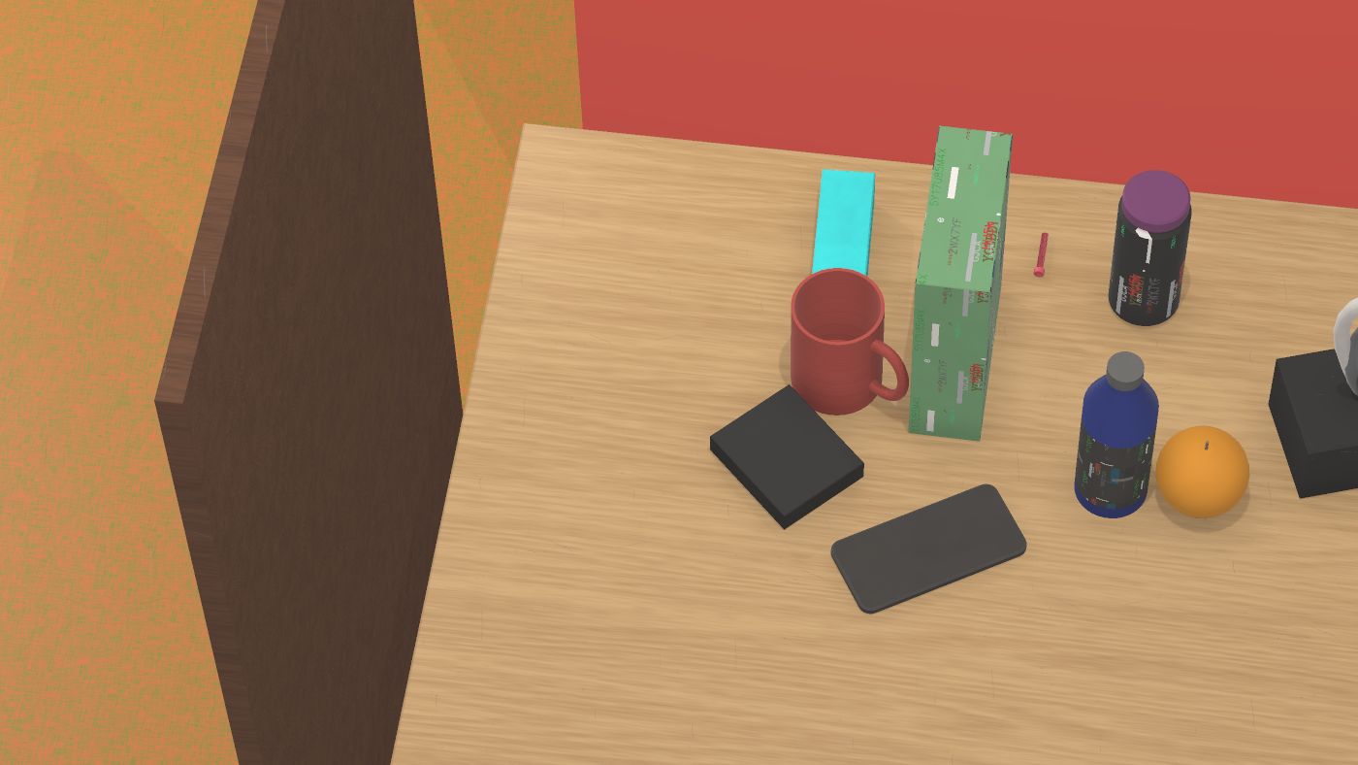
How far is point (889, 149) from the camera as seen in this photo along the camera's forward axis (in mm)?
4106

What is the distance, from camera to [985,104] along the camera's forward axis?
402.2cm

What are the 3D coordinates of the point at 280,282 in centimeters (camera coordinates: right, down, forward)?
(-30.3, -7.6, 310.4)

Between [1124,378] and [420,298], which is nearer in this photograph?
[1124,378]

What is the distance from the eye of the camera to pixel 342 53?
10.673 ft

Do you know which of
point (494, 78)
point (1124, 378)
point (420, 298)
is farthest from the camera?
point (494, 78)

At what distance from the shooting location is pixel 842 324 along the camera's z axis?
3.494 metres

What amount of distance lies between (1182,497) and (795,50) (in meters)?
0.814

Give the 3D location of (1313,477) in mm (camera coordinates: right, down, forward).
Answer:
(528, 79, 3391)

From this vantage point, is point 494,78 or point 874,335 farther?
point 494,78

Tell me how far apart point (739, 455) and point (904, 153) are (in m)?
0.761

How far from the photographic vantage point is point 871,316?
3458mm

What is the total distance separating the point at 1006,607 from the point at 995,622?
0.057ft

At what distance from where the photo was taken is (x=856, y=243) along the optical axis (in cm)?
352.0

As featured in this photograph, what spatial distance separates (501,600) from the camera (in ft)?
11.091

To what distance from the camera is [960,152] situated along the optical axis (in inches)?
131.93

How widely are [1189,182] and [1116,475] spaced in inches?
31.09

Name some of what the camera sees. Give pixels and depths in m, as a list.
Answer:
- jar (1149, 248): 3.417 m
